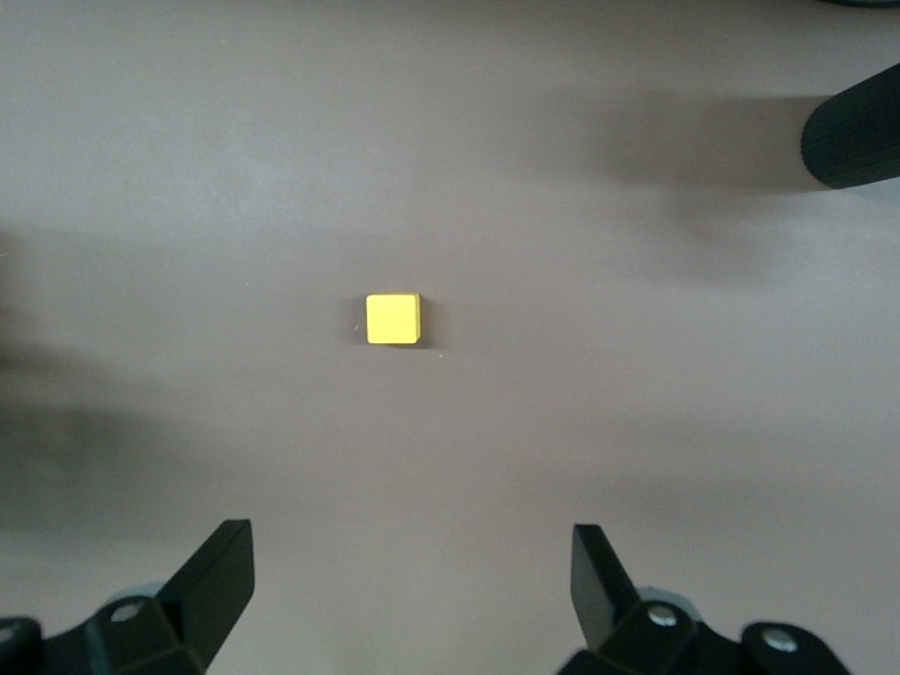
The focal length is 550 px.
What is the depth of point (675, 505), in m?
0.62
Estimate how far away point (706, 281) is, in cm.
58.5
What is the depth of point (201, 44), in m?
0.57
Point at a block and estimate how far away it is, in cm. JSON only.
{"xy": [391, 312], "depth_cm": 54.7}
